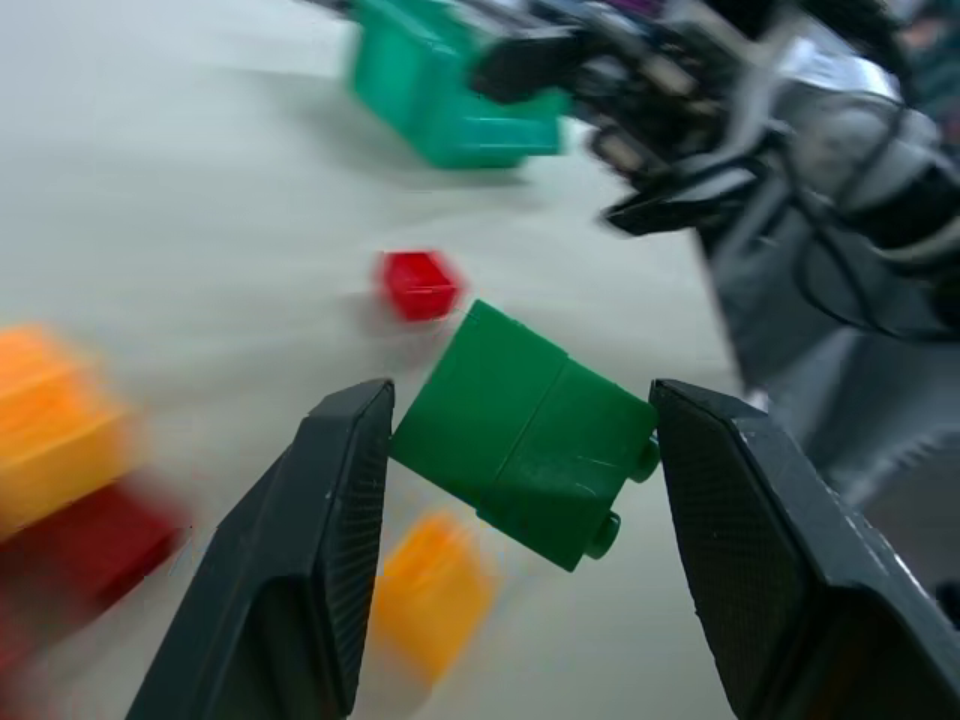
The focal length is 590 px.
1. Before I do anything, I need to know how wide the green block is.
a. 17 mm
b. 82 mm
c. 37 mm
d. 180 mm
c
